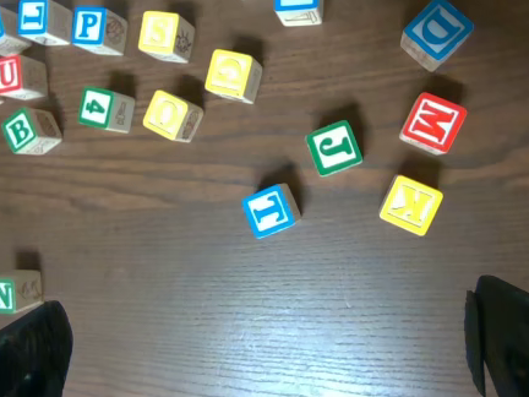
Ignore everything else; how wide is the green-framed cube seen at <332, 146>? (in centimeters) Just the number. Answer: 3.0
What depth would a depth sensor at the camera report for the green-framed cube seen at <332, 146>? (in centimeters) Just the number. Answer: 26.4
